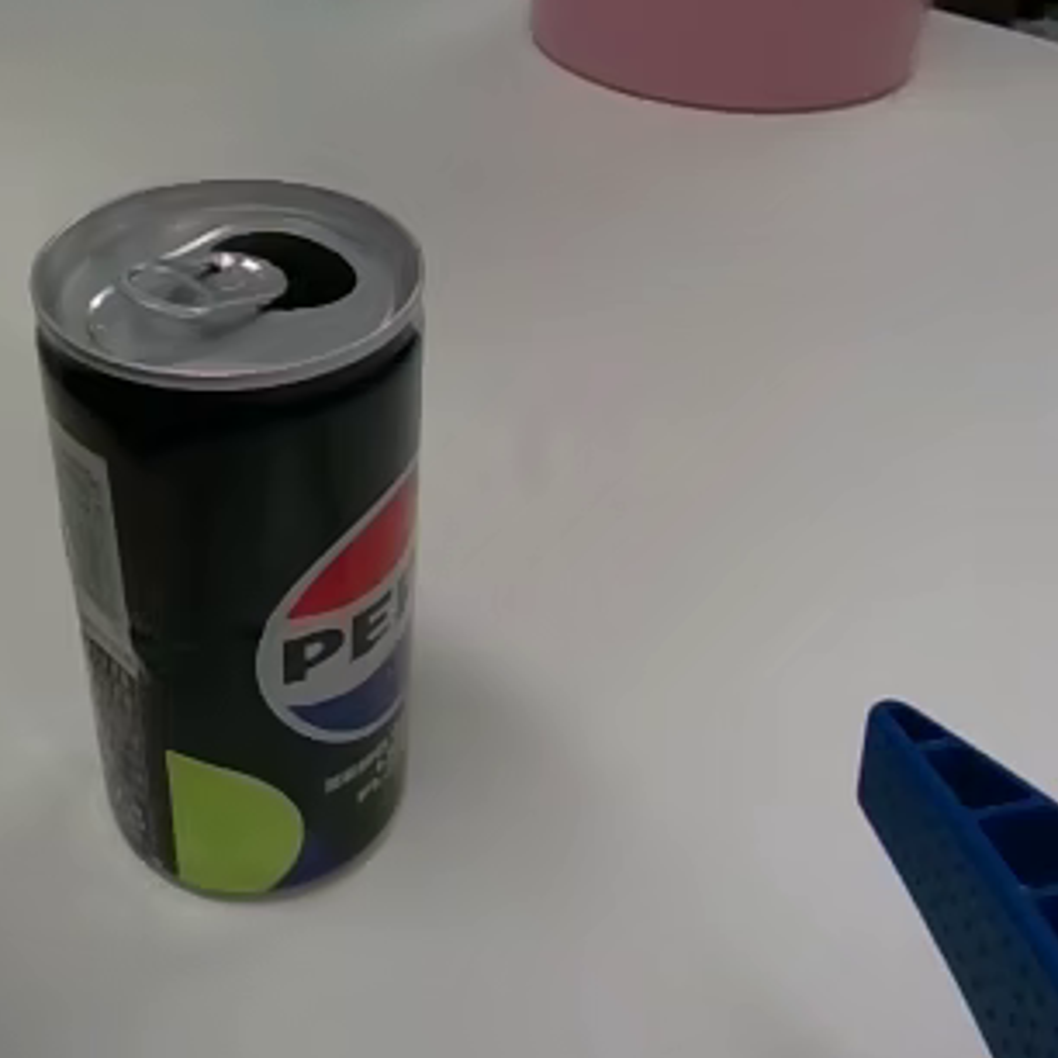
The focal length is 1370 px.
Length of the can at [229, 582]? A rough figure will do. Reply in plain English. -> Approximately 113 mm.
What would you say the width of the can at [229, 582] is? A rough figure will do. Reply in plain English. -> Somewhere near 48 mm.
